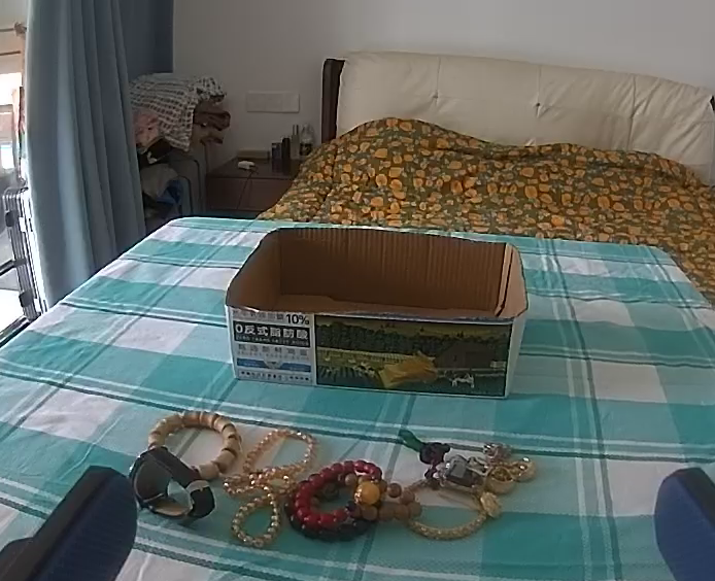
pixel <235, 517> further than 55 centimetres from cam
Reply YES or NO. NO.
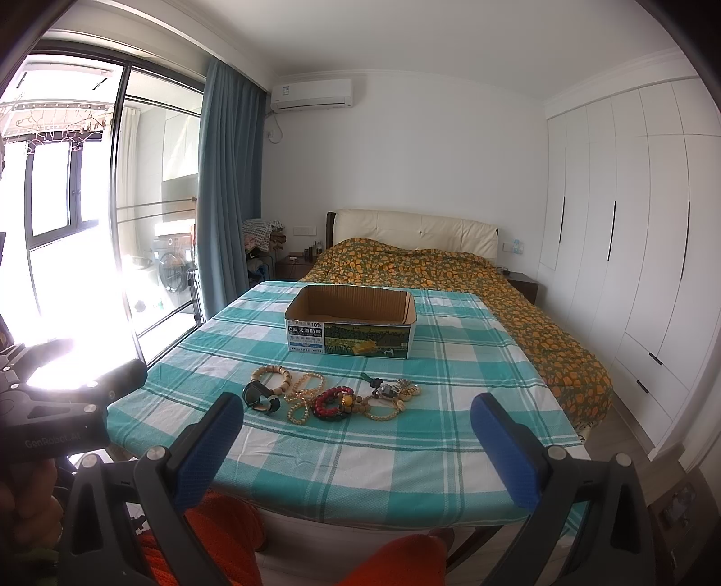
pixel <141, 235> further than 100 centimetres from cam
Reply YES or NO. YES.
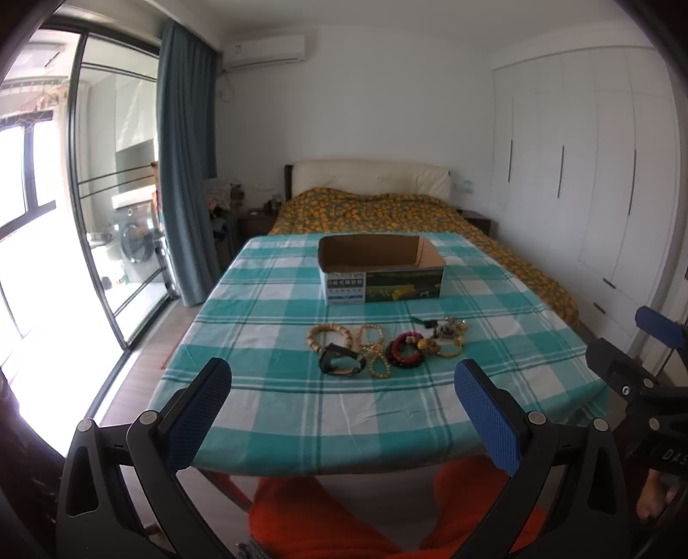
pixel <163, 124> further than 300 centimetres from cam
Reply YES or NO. NO.
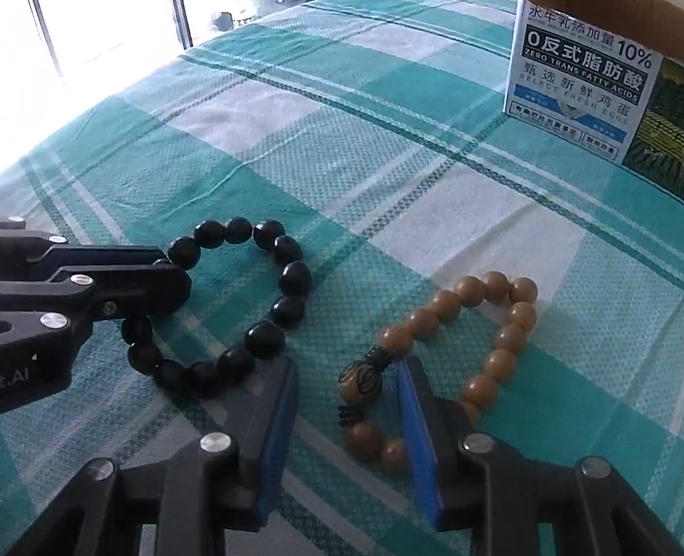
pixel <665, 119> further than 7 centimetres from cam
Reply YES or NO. YES.
